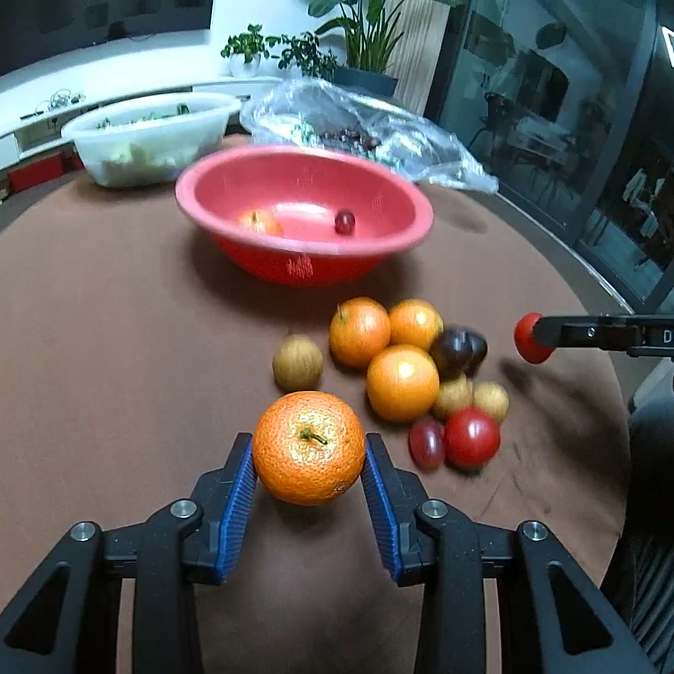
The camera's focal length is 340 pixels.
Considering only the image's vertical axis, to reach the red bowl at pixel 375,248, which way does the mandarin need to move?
up
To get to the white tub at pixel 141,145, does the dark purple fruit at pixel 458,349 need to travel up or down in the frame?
up
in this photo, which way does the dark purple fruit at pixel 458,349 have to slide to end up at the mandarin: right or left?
left
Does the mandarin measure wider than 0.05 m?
no
